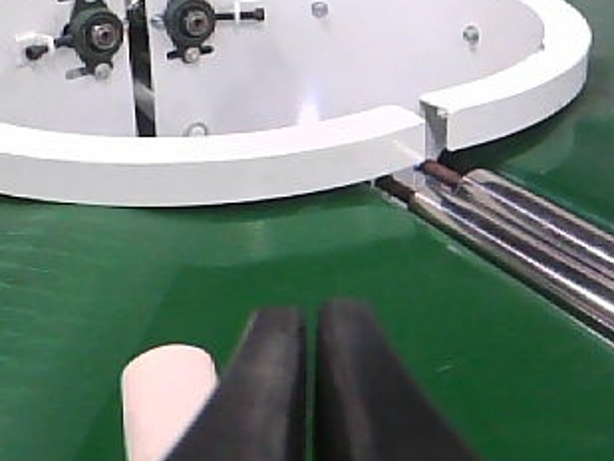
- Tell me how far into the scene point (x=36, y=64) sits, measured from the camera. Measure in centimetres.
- approx. 101.6 centimetres
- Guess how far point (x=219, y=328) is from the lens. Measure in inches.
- approx. 20.6 inches
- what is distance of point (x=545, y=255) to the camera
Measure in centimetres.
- approx. 59.3 centimetres
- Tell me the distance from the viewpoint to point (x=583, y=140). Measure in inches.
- approx. 29.4 inches
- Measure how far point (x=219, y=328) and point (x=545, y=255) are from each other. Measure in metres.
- approx. 0.206 metres
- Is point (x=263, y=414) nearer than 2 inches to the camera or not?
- no
